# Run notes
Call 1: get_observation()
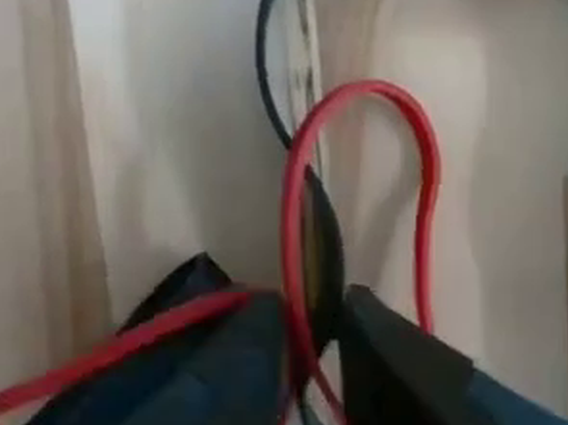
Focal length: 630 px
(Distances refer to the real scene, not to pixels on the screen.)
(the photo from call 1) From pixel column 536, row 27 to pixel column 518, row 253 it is 1.7 inches.
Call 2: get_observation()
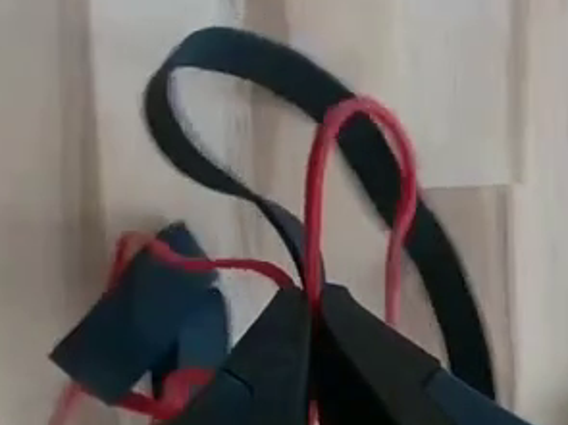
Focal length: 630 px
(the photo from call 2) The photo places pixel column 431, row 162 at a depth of 7.8 inches.
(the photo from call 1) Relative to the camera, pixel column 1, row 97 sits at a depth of 4.4 inches.
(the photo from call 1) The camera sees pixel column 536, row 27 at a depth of 4.6 inches.
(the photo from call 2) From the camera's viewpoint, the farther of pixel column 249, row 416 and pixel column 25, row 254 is pixel column 25, row 254.
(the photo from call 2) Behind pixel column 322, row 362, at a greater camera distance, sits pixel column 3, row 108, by 3.4 inches.
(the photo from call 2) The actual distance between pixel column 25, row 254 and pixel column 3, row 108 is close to 1.7 inches.
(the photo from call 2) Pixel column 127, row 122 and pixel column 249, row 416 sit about 5.2 inches from each other.
